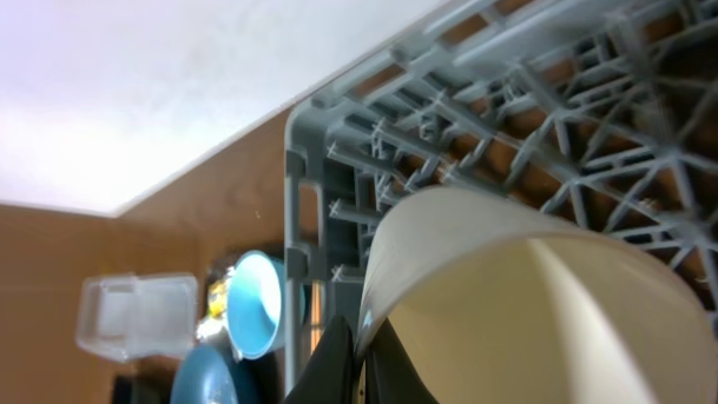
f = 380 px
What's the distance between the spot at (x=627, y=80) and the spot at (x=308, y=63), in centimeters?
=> 32.9 centimeters
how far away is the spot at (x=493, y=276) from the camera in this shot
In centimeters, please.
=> 14.3 centimeters
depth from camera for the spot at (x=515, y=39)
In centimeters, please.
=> 27.5 centimeters
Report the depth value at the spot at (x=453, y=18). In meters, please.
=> 0.259 meters
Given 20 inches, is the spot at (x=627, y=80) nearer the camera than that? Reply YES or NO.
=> YES
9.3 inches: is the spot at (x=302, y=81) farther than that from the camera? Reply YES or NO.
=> YES
